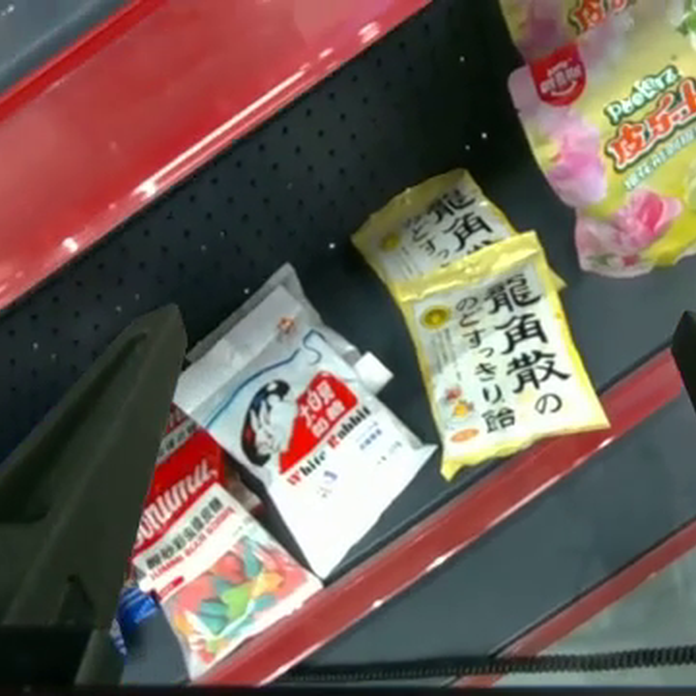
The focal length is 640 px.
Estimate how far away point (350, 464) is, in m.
0.51
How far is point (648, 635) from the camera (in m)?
0.85
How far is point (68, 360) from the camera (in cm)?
59.6
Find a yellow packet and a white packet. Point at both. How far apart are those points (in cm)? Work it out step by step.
Yellow packet: pixel (513, 397), depth ≈ 49.6 cm
White packet: pixel (273, 393), depth ≈ 54.3 cm
Difference in the image plane ≈ 19.4 cm
Depth difference = 54.3 − 49.6 = 4.7 cm
Straight-line distance = √(difference in the image plane² + depth difference²) = √(19.4² + 4.7²) = 20.0 cm
